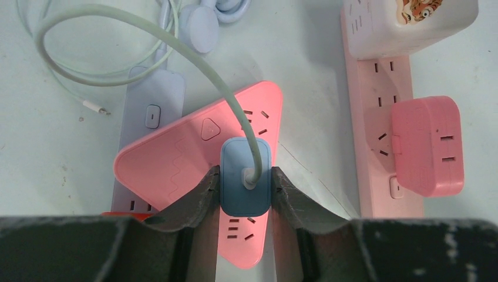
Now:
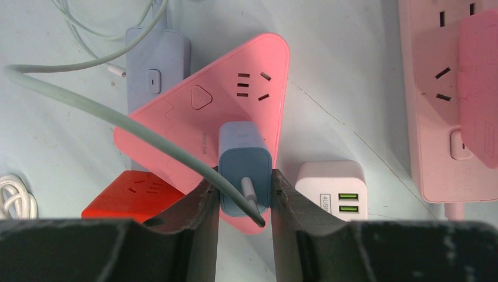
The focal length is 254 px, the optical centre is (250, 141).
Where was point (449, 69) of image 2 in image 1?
[386, 134]
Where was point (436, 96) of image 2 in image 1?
[379, 151]
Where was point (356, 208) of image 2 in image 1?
hidden
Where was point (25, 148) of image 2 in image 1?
out of view
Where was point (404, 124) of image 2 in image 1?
[354, 173]
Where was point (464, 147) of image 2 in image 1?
[399, 189]
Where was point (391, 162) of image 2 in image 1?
[346, 204]
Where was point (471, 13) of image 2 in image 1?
[395, 101]
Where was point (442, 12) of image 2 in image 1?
[379, 97]
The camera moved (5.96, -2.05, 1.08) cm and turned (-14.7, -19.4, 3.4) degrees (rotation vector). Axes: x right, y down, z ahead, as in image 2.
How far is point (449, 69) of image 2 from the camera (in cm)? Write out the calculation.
Same point in image 1: (386, 134)
Lens distortion: small
Without the rotation = (386, 134) rotated by (14.7, 19.4, -3.4) degrees = (538, 38)
Disparity in x = 538 - 449 = 89 px
Pixels from centre = 538 - 250 = 288 px
Depth = (focal length × move right - pixels from centre × move ahead) / disparity = (254 × 5.96 - 288 × 1.08) / 89 = (1513.84 - 311.04) / 89 = 1202.8 / 89 = 13.5 cm
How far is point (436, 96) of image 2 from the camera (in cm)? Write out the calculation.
Same point in image 1: (379, 151)
Lens distortion: small
Without the rotation = (379, 151) rotated by (14.7, 19.4, -3.4) degrees = (522, 64)
Disparity in x = 522 - 436 = 86 px
Pixels from centre = 522 - 250 = 272 px
Depth = (focal length × move right - pixels from centre × move ahead) / disparity = (254 × 5.96 - 272 × 1.08) / 86 = (1513.84 - 293.76) / 86 = 1220.08 / 86 = 14.2 cm
